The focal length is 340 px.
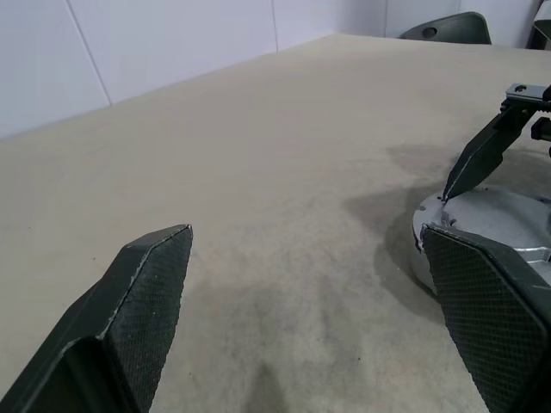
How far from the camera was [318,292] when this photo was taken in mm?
219

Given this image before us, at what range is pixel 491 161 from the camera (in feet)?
0.730

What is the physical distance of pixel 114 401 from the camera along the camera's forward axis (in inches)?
2.46

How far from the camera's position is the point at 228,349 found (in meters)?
0.197

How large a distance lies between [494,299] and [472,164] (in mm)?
177

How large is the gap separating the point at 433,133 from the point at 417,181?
102mm

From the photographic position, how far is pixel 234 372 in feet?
0.606

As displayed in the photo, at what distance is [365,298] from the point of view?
21.0 cm

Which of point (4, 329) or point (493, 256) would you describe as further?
point (4, 329)

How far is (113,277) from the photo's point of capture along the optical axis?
2.68 inches

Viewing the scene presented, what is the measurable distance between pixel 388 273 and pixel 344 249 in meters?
0.036

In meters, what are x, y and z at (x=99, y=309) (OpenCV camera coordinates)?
(-0.032, 0.018, 0.061)

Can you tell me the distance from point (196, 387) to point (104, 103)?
615 millimetres

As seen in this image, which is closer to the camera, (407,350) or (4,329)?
(407,350)

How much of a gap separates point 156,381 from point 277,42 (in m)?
0.890

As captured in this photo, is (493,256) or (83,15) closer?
(493,256)

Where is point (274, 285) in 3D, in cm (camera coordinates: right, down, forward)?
(-0.2, 5.2, 22.9)

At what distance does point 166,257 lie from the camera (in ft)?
0.275

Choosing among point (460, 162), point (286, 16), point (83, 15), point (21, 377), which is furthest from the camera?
point (286, 16)

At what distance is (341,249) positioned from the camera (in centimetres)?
24.8

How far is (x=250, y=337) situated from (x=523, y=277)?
0.532 ft

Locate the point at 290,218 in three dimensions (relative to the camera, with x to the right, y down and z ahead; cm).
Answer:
(1.2, 0.8, 28.3)

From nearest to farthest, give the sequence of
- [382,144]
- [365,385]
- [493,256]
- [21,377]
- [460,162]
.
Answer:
[21,377]
[493,256]
[365,385]
[460,162]
[382,144]
